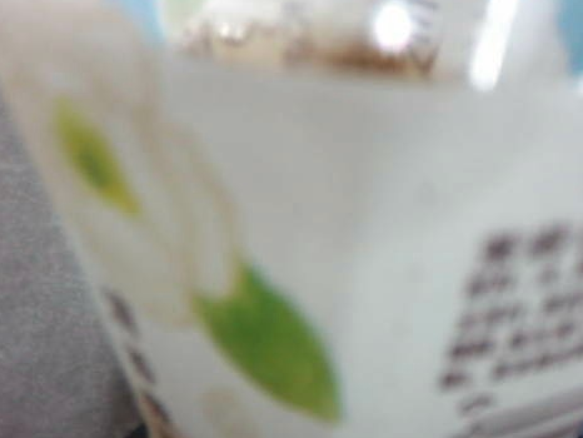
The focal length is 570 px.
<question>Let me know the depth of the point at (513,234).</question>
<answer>around 126 millimetres</answer>
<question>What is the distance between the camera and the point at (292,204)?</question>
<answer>around 112 millimetres</answer>
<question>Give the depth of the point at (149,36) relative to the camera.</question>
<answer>around 140 millimetres</answer>
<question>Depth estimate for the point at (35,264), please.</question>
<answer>around 244 millimetres</answer>
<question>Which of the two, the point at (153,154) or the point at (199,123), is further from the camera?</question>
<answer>the point at (153,154)</answer>
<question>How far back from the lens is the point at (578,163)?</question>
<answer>around 126 millimetres</answer>
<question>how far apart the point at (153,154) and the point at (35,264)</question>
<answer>around 117 millimetres</answer>
